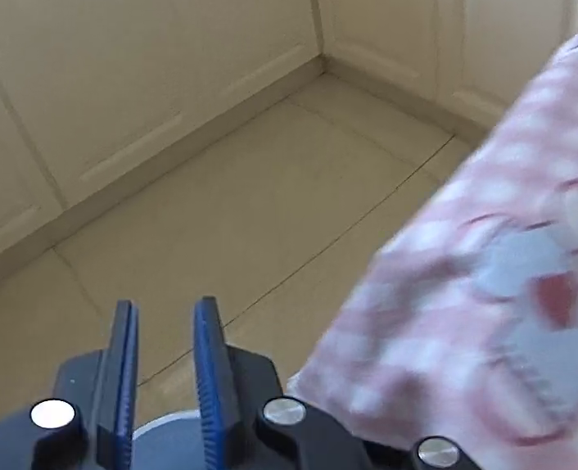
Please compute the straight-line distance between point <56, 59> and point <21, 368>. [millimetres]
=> ~664 millimetres
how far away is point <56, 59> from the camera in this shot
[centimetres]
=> ~90.8 centimetres
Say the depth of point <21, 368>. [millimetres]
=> ~937 millimetres
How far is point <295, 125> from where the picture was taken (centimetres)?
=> ~137.3 centimetres
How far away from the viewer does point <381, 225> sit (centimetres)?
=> ~110.7 centimetres
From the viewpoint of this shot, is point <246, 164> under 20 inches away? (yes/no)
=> no
